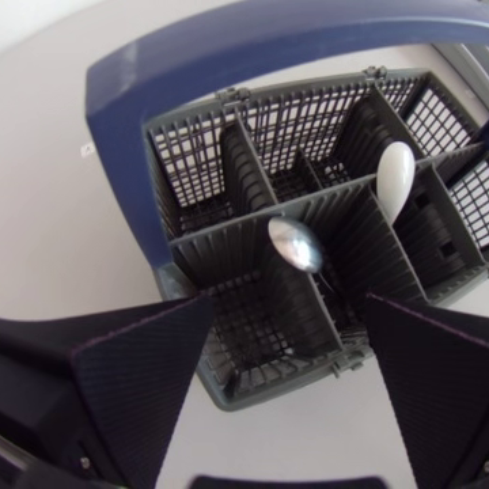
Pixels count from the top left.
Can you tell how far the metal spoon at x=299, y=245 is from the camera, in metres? 0.139 metres
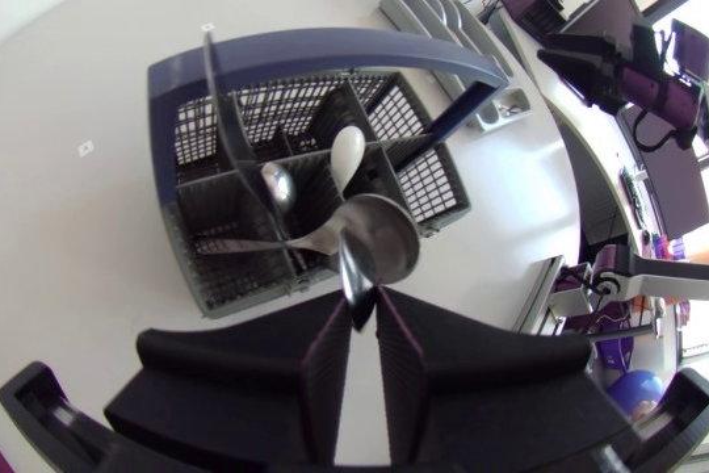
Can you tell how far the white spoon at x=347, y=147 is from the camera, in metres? 0.192 metres
